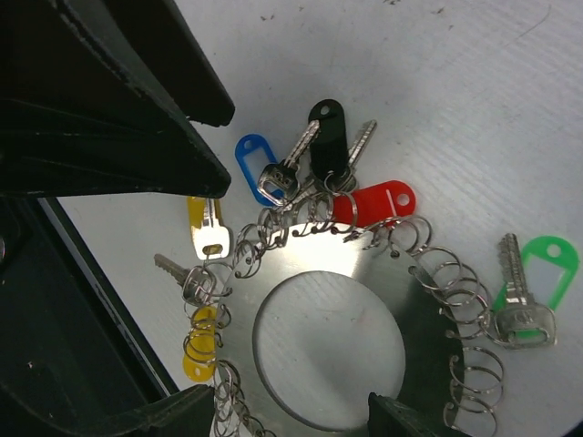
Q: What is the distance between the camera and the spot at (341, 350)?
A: 19.2 cm.
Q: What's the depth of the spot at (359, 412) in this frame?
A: 18.8 cm.
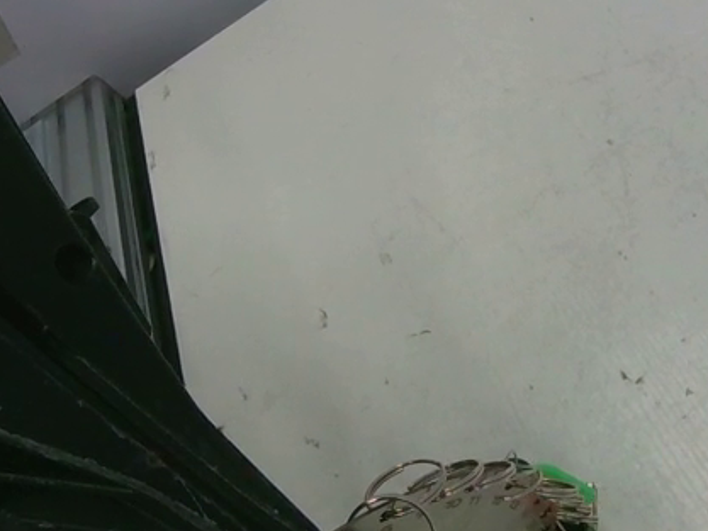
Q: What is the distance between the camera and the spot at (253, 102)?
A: 46.6 cm.
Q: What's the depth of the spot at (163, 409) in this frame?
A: 12.8 cm.
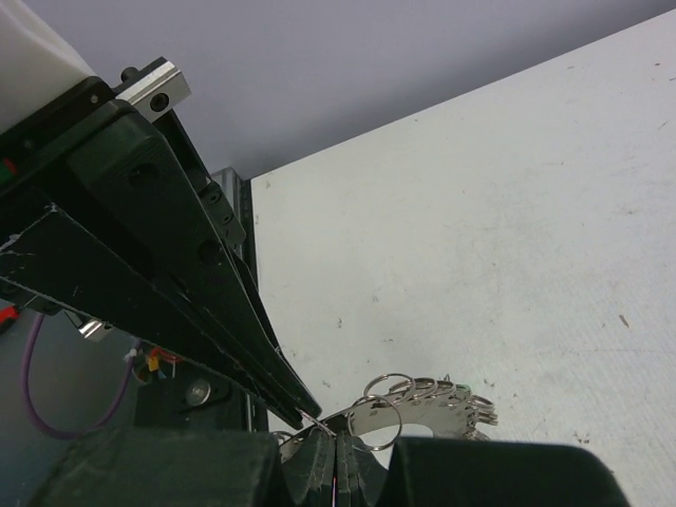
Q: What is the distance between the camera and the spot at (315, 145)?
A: 70.4 cm.
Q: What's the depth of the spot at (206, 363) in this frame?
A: 13.1 cm.
